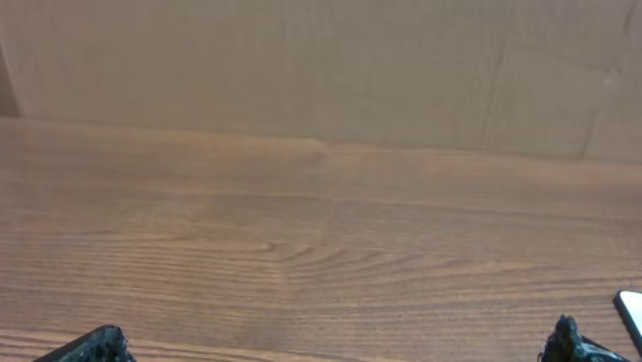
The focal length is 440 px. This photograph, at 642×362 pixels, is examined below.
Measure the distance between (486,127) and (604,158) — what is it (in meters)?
0.18

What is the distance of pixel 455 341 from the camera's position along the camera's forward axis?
0.31 metres

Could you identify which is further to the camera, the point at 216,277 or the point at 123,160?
the point at 123,160

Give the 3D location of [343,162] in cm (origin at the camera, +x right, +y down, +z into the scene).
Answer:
(3.0, -2.4, 56.3)

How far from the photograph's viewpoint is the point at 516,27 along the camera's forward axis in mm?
541

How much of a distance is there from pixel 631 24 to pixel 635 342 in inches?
16.22

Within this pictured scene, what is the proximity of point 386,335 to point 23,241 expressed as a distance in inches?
13.07

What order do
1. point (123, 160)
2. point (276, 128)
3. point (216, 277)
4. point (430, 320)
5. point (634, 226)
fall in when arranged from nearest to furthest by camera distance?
point (430, 320) → point (216, 277) → point (634, 226) → point (123, 160) → point (276, 128)

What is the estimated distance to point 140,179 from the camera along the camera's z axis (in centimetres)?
50.9

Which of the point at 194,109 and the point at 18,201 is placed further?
the point at 194,109

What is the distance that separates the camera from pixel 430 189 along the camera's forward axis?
0.51 metres

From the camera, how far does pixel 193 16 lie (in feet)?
1.89

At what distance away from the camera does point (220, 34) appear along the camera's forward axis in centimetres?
58.2

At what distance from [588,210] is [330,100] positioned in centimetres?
34.8

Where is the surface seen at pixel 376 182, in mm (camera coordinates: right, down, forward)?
(66, 2, 517)

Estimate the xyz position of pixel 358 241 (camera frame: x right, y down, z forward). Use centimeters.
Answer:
(3.6, 5.8, 41.2)

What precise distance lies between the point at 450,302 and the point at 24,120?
0.65m

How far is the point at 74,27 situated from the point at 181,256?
1.293ft

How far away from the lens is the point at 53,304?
0.33m

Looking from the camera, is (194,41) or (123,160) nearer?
(123,160)

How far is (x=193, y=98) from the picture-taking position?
0.62 metres

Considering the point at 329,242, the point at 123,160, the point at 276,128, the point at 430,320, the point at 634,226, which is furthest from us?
the point at 276,128

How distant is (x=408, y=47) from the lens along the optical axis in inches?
22.24
